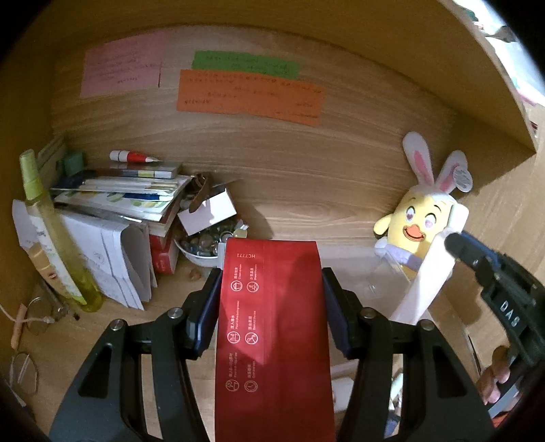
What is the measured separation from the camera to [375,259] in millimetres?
324

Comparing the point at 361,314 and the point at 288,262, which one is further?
the point at 288,262

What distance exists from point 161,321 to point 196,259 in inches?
8.07

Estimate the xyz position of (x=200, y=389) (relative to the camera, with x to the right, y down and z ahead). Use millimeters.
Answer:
(-77, 182, 159)

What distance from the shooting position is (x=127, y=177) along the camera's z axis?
21.7cm

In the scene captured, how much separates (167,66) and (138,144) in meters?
0.124

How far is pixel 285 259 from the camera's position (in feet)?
0.378

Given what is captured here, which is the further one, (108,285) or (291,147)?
(291,147)

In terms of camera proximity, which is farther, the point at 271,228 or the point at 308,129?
the point at 271,228

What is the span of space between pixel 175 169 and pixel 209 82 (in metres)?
0.129

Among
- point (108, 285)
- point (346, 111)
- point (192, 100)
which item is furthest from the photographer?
point (346, 111)

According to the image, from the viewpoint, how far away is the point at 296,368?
77 mm

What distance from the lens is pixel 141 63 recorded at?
184mm

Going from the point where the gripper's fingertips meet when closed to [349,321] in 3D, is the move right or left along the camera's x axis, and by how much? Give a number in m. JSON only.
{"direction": "right", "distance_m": 0.031}

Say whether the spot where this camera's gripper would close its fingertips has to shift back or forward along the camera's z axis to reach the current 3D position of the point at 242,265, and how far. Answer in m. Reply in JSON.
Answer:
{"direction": "back", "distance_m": 0.021}

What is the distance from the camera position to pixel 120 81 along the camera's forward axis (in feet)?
0.621

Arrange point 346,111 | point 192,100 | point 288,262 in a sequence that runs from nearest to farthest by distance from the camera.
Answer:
point 288,262, point 192,100, point 346,111

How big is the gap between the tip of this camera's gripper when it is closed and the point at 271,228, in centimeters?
25.3

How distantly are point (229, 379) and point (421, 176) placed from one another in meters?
0.428

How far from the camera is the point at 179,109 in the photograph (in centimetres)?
24.1

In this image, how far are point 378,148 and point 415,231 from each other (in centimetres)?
15.9

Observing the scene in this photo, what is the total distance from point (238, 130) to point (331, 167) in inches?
6.41

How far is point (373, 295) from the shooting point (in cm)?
30.9

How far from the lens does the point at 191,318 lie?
2.88 inches

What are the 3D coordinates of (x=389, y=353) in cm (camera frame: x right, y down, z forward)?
(3.9, 4.5, 5.1)

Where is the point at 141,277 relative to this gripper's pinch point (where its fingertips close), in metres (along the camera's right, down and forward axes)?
(-0.160, 0.036, 0.084)

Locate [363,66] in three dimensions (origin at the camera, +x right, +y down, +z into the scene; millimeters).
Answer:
(140, -235, 234)
